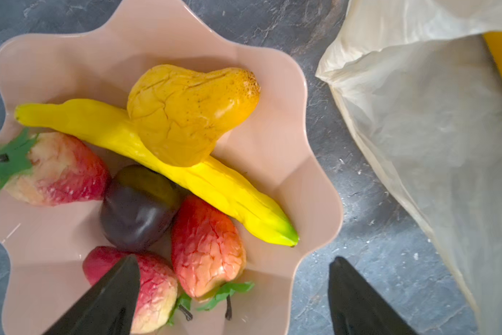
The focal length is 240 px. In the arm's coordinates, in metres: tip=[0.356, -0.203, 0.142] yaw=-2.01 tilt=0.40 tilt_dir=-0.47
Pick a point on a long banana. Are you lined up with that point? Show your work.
Long banana: at (236, 199)
Spot straight below the gripper: (226, 199)
Gap right in the picture ≈ 0.008 m
Gap up in the picture ≈ 0.002 m
Picture right, in the arm's axes = (cos(yaw), sin(yaw)) = (cos(-2.01), sin(-2.01)) = (-0.425, -0.905)
Picture up, in the arm's axes = (-sin(yaw), cos(yaw)) = (0.905, -0.425)
Move = gap right · picture right + gap up · picture up = 0.008 · (-0.425, -0.905) + 0.002 · (0.905, -0.425) = (-0.002, -0.008) m
New position = tip + move = (0.356, -0.203) + (-0.002, -0.008) = (0.354, -0.211) m
Distance to move = √((-0.002)² + (-0.008)²) = 0.008 m
Lined up (within 0.02 m)? 0.008 < 0.02, so yes
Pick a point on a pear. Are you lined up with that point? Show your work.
Pear: at (187, 112)
Spot straight below the gripper: (226, 199)
Gap right in the picture ≈ -0.023 m
Gap up in the picture ≈ 0.061 m
Picture right, in the arm's axes = (cos(yaw), sin(yaw)) = (cos(-2.01), sin(-2.01)) = (-0.425, -0.905)
Picture up, in the arm's axes = (-sin(yaw), cos(yaw)) = (0.905, -0.425)
Move = gap right · picture right + gap up · picture up = -0.023 · (-0.425, -0.905) + 0.061 · (0.905, -0.425) = (0.065, -0.005) m
New position = tip + move = (0.356, -0.203) + (0.065, -0.005) = (0.421, -0.208) m
Distance to move = √(0.065² + (-0.005)²) = 0.065 m
Lined up (within 0.02 m)? 0.065 ≥ 0.02, so no
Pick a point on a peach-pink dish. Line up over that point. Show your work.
Peach-pink dish: at (142, 22)
Spot straight below the gripper: (226, 199)
Gap right in the picture ≈ -0.055 m
Gap up in the picture ≈ 0.117 m
Picture right, in the arm's axes = (cos(yaw), sin(yaw)) = (cos(-2.01), sin(-2.01)) = (-0.425, -0.905)
Picture up, in the arm's axes = (-sin(yaw), cos(yaw)) = (0.905, -0.425)
Move = gap right · picture right + gap up · picture up = -0.055 · (-0.425, -0.905) + 0.117 · (0.905, -0.425) = (0.129, 0.000) m
New position = tip + move = (0.356, -0.203) + (0.129, 0.000) = (0.485, -0.203) m
Distance to move = √(0.129² + 0.000²) = 0.129 m
Lined up to begin with (within 0.02 m)? 0.129 ≥ 0.02, so no
